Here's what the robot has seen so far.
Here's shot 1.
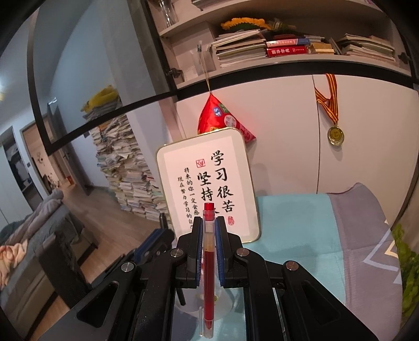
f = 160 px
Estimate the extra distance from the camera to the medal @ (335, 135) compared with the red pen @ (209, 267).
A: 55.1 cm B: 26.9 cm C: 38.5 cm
B
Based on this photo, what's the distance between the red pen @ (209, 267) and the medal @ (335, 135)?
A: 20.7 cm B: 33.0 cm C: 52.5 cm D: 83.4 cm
C
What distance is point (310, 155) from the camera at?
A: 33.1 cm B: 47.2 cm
B
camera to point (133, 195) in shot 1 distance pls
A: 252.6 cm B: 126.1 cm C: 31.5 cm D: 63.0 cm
B
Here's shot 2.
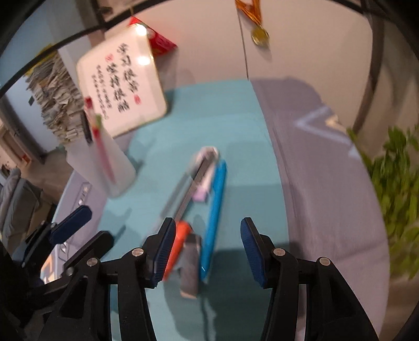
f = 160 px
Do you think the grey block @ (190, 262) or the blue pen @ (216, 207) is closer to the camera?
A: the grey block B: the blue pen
A
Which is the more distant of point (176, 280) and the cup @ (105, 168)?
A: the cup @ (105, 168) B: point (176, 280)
A
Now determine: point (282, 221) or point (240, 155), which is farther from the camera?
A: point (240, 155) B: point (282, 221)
A
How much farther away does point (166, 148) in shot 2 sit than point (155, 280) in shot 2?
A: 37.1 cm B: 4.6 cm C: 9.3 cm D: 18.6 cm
D
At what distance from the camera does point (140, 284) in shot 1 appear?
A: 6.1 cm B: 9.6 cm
A
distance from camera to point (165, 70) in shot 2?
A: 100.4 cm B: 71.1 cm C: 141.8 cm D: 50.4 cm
D
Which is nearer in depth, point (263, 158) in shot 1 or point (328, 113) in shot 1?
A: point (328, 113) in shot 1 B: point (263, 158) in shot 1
A
